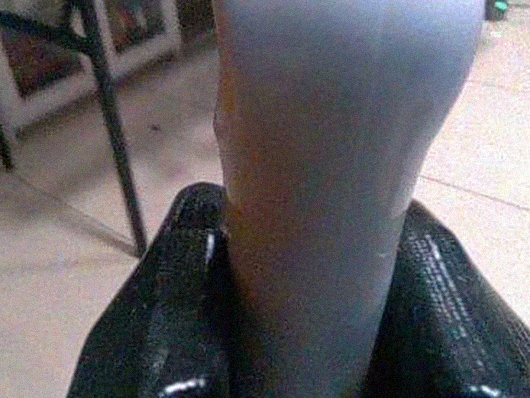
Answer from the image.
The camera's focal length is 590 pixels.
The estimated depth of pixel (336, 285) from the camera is 6 centimeters.
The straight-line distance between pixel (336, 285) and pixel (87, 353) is 3 centimeters.
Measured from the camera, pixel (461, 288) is 6 centimeters away.
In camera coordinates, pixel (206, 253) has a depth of 7 centimeters.
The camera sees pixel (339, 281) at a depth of 6 centimeters.
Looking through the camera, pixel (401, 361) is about 6 centimeters away.
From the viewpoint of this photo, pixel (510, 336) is 6 centimeters away.
